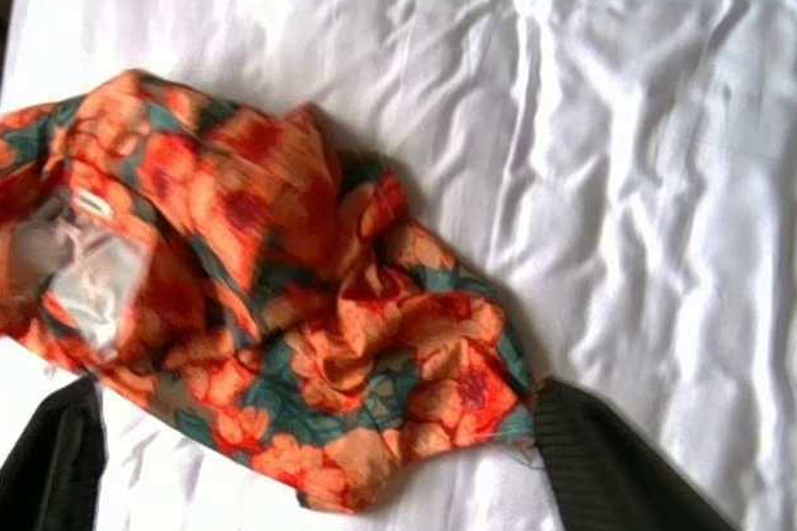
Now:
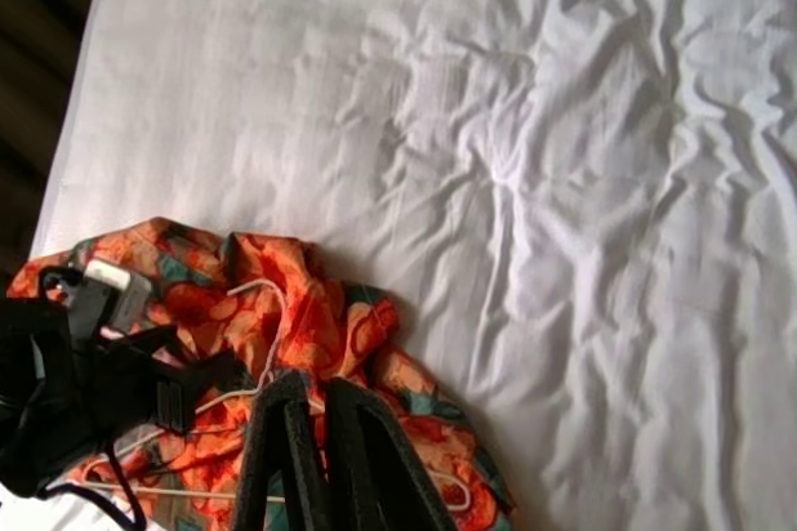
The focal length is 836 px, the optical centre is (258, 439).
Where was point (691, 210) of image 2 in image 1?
[754, 37]
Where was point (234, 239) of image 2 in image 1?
[221, 94]
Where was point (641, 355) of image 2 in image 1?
[687, 214]
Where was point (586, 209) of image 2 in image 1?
[627, 41]
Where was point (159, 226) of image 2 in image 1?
[135, 79]
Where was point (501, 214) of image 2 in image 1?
[526, 52]
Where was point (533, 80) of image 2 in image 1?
out of view
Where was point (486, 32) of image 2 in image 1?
out of view
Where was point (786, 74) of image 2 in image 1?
out of view
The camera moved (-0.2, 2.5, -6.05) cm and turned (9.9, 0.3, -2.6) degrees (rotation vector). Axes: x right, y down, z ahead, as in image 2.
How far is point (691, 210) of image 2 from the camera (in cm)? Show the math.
In image 1: (754, 37)
Lens distortion: too large to triangulate
Depth by eye ~ 67.1 cm
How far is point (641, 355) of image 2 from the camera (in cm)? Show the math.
In image 1: (687, 214)
Lens distortion: small
Without the rotation = (687, 214) rotated by (-9.9, -0.3, 2.6) degrees = (676, 383)
Disparity in x = 676 - 641 = 35 px
Pixels from centre = 676 - 258 = 418 px
Depth = (focal length * move right - pixels from centre * move ahead) / disparity = (836 * (-0.2) - 418 * (-6.05)) / 35 = (-167.2 - (-2528.9)) / 35 = 2361.7 / 35 = 67.5 cm
